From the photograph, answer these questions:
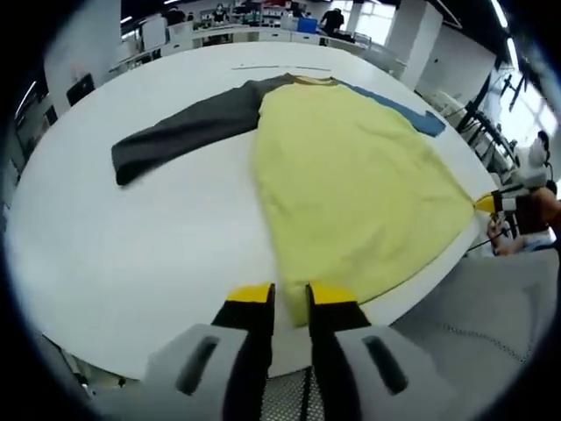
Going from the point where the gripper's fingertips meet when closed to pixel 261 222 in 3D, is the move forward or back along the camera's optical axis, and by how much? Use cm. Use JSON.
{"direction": "forward", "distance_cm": 3.4}

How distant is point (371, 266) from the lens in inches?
5.75

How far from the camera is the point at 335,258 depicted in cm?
14.7

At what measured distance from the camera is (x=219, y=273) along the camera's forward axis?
0.13 metres

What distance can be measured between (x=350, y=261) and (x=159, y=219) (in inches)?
7.00

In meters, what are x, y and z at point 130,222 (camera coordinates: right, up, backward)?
(-0.162, -0.016, -0.136)

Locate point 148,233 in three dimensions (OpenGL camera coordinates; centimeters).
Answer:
(-13.1, -2.5, -13.5)

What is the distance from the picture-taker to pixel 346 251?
15.1 centimetres

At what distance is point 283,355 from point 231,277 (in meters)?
0.07

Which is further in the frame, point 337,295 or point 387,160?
point 387,160

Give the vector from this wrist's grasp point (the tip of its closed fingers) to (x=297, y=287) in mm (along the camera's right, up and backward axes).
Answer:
(9, -10, -7)

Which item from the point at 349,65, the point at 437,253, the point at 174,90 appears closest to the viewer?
the point at 437,253

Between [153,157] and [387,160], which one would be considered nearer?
[153,157]

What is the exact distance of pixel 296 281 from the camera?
0.13 m

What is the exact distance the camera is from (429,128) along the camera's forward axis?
0.34m

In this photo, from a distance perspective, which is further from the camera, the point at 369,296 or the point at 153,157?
the point at 153,157

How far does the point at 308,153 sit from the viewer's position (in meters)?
0.21

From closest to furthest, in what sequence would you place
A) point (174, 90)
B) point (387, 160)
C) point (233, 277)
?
point (233, 277)
point (387, 160)
point (174, 90)

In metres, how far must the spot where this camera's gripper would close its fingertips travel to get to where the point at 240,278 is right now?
0.04

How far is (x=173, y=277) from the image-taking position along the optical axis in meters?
0.12

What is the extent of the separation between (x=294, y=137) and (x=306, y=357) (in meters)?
0.23

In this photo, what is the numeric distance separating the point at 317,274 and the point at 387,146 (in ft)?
0.73

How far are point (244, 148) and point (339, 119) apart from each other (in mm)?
158

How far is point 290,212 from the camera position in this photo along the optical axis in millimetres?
165

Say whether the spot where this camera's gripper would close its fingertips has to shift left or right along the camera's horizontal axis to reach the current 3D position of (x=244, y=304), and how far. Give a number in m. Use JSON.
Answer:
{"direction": "left", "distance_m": 0.021}

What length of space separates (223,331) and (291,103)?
0.967 feet

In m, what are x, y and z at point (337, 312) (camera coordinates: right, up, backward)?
(0.022, -0.049, -0.073)
